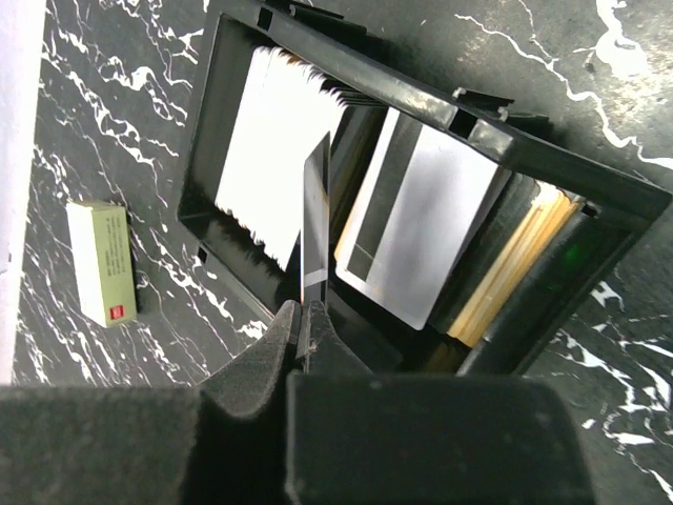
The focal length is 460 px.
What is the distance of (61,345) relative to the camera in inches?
23.66

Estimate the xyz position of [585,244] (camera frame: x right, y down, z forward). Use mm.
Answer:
(84, -3, 155)

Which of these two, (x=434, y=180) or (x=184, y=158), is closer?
(x=434, y=180)

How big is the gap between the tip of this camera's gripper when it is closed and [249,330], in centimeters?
20.3

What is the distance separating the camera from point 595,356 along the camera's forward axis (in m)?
0.20

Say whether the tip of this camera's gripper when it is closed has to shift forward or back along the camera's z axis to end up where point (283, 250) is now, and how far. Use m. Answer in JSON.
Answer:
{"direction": "forward", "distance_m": 0.070}

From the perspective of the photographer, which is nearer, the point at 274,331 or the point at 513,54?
the point at 274,331

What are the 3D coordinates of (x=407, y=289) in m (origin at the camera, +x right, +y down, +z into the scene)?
(0.032, 0.017, 0.207)

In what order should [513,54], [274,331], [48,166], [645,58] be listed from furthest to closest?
[48,166] > [513,54] > [645,58] > [274,331]

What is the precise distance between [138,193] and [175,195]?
198 millimetres

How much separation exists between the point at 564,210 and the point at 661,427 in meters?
0.10

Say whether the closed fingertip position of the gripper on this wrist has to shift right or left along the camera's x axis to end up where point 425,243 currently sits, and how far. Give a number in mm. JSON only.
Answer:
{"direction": "right", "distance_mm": 50}

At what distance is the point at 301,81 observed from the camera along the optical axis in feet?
0.63

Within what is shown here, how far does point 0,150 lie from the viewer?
524 millimetres

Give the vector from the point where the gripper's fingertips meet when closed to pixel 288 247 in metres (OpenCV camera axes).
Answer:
(-0.011, -0.021, 0.067)

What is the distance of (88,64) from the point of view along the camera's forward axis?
1.336 feet

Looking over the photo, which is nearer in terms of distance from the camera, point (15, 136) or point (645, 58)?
point (645, 58)

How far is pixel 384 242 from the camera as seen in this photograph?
211 millimetres

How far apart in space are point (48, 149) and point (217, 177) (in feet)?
1.25

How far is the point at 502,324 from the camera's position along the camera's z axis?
0.17m

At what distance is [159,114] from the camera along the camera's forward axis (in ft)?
1.16

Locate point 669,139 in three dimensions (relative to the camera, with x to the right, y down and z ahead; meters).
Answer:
(0.121, -0.041, 0.167)

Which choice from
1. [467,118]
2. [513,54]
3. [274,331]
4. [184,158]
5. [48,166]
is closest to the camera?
[274,331]

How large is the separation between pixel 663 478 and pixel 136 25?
43.0 centimetres

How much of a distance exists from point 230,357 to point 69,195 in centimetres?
28.1

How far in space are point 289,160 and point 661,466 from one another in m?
0.20

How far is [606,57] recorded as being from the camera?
0.17 metres
